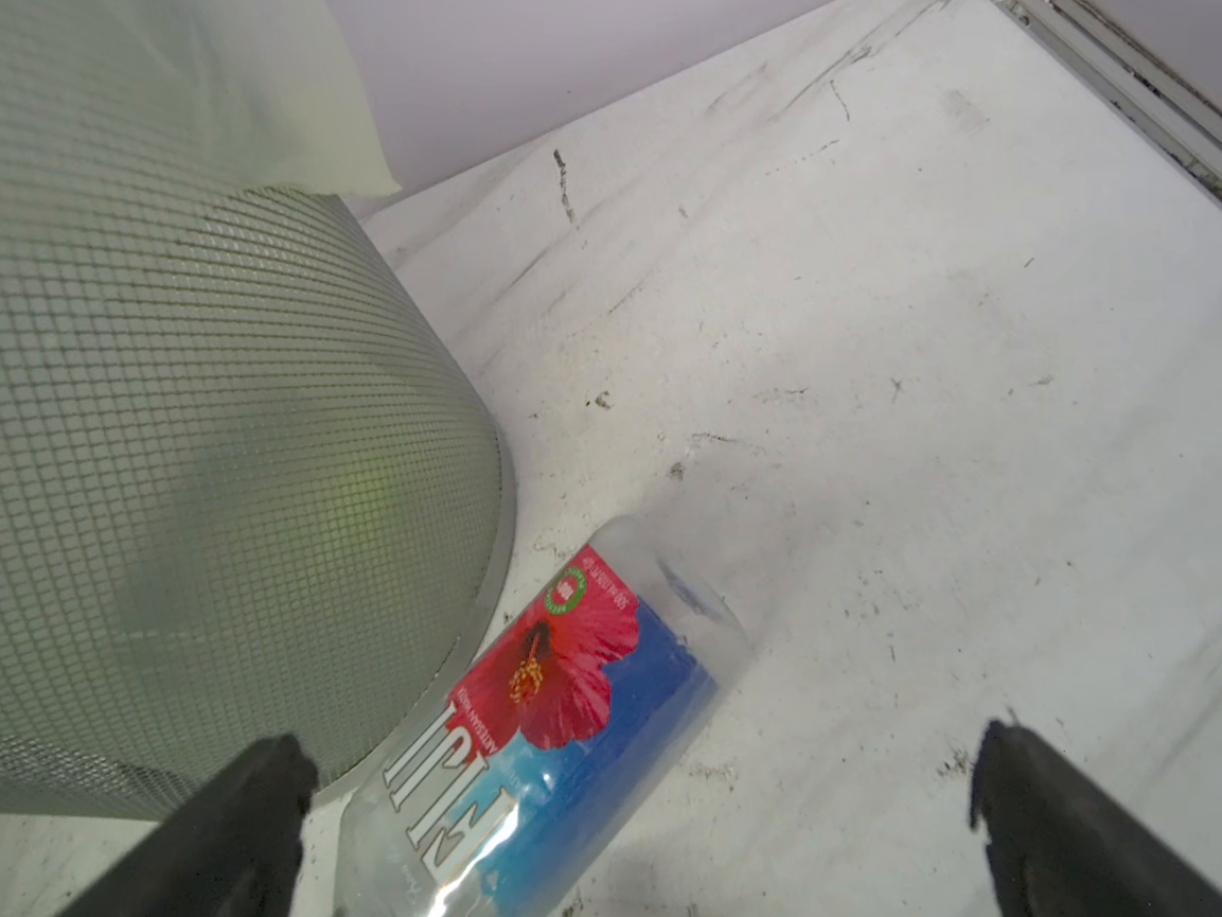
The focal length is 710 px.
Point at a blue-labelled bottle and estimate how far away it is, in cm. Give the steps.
Location: (500, 789)
Edge pixels: (402, 727), (577, 880)
Size in pixels = sqrt((577 - 402)^2 + (880 - 727)^2) = 232 px
True size ≈ 7.1 cm
Distance from the camera = focal length * true size / size in pixels = 710 * 7.1 / 232 = 21.7 cm
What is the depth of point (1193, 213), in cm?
30.7
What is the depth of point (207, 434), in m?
0.183
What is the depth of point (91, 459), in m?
0.159
